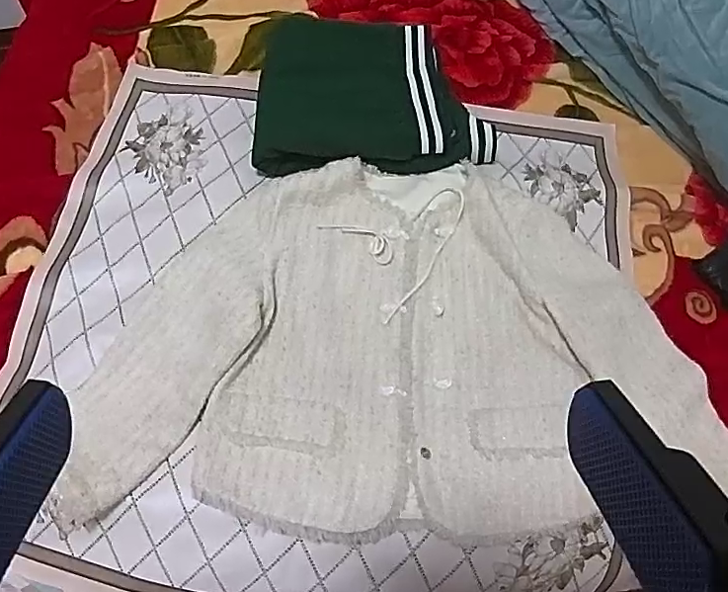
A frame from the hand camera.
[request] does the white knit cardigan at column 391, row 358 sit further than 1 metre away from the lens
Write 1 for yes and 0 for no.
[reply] 0
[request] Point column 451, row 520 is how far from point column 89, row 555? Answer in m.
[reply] 0.432 metres
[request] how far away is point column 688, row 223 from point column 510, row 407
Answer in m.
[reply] 0.474 metres
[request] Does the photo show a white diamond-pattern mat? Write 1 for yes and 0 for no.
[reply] 1
